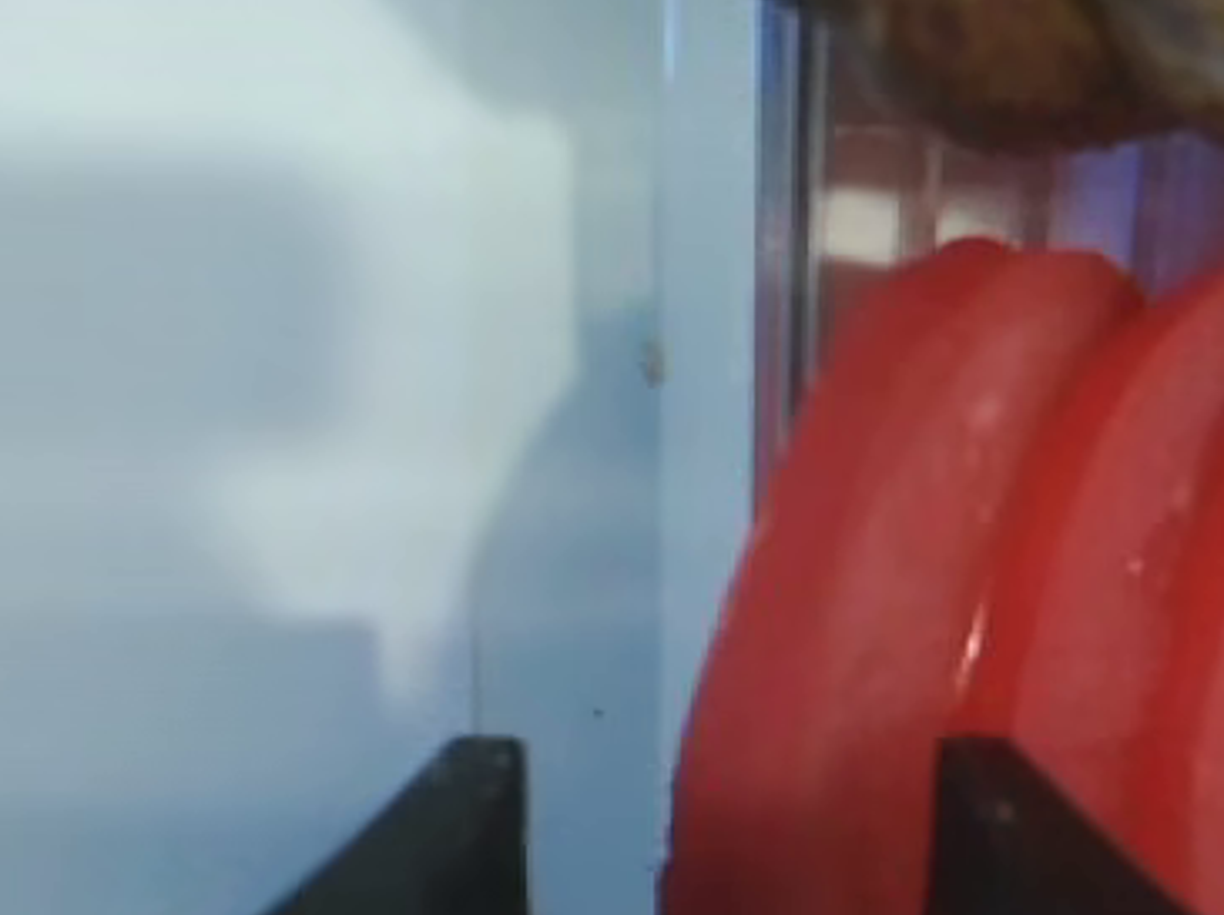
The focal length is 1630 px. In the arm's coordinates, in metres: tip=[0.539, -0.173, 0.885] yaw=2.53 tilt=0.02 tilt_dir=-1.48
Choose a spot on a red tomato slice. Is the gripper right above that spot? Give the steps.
Red tomato slice: at (806, 779)
Going straight down, the gripper lands at: (730, 860)
Error right in the picture ≈ 0.005 m
Error up in the picture ≈ 0.012 m
Picture right, in the arm's axes = (cos(yaw), sin(yaw)) = (cos(2.53), sin(2.53)) = (-0.819, 0.574)
Picture up, in the arm's axes = (-sin(yaw), cos(yaw)) = (-0.574, -0.819)
Move = error right × picture right + error up × picture up = 0.005 × (-0.819, 0.574) + 0.012 × (-0.574, -0.819) = (-0.011, -0.007) m
Goal = tip + move = (0.539, -0.173) + (-0.011, -0.007) = (0.528, -0.180) m
Distance to move = √((-0.011)² + (-0.007)²) = 0.013 m
Lined up (within 0.02 m)? 0.013 < 0.02, so yes
